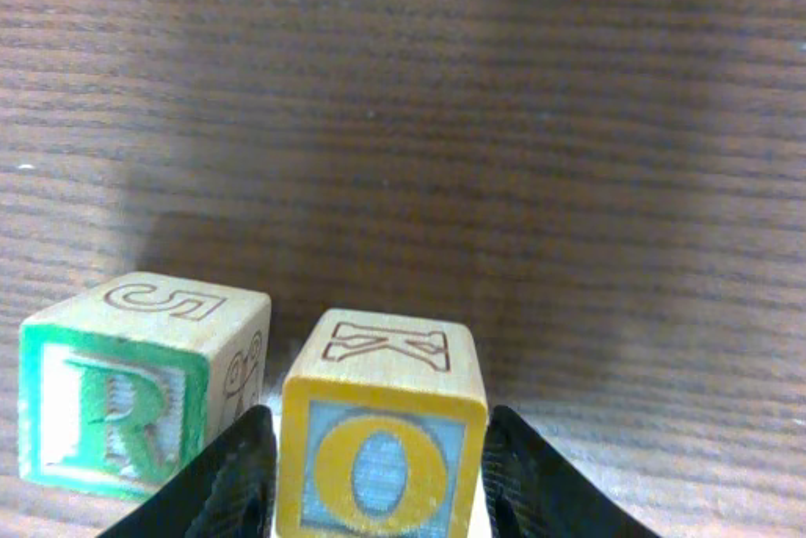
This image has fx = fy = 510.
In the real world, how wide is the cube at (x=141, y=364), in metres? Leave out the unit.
0.039

